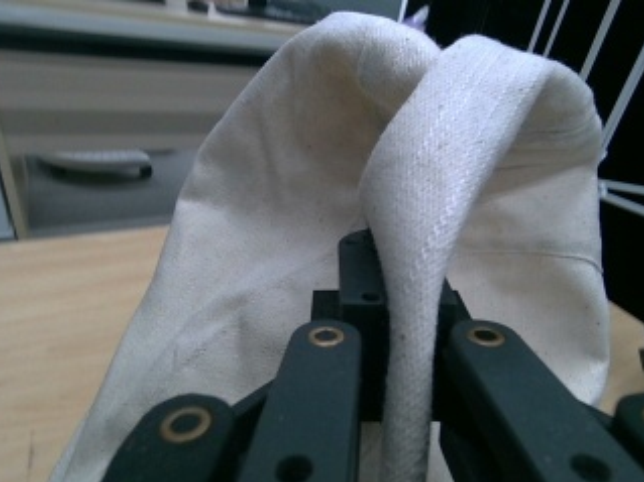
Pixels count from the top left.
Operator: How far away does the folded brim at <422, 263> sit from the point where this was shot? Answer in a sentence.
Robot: The depth is 0.3 ft.
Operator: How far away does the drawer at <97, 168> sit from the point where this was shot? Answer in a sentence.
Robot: The depth is 6.0 ft.
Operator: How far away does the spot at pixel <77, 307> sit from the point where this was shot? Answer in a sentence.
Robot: The depth is 1.4 ft.
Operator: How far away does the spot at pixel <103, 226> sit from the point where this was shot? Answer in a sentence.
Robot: The depth is 5.1 ft.
